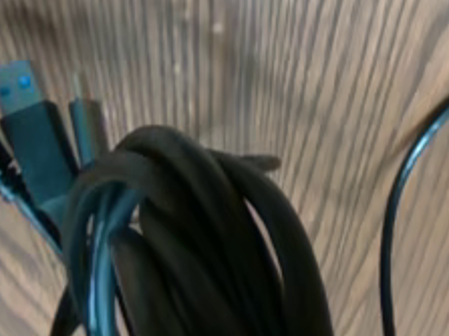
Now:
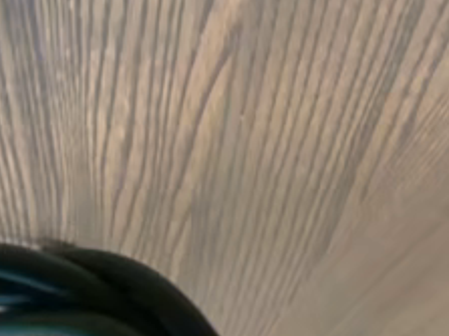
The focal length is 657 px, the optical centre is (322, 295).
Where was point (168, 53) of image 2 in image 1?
[369, 134]
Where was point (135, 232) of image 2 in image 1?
hidden
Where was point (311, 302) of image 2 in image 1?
out of view
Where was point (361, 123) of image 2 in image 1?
out of view
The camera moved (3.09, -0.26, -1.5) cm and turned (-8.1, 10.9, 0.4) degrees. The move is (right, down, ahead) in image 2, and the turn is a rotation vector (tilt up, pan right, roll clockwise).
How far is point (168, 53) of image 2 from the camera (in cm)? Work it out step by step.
In image 1: (369, 134)
Lens distortion: small
Without the rotation = (369, 134) rotated by (8.1, -10.9, -0.4) degrees = (241, 30)
Shift in x = 241 - 168 = 73 px
Pixels from centre = 241 - 322 = -81 px
Depth = (focal length · move right - pixels from centre · move ahead) / shift = (657 · 3.09 - (-81) · (-1.5)) / 73 = (2030.13 - 121.5) / 73 = 1908.63 / 73 = 26.1 cm
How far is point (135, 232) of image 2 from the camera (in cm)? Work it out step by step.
In image 1: hidden, so can't triangulate
Estimated depth ≈ 39.4 cm
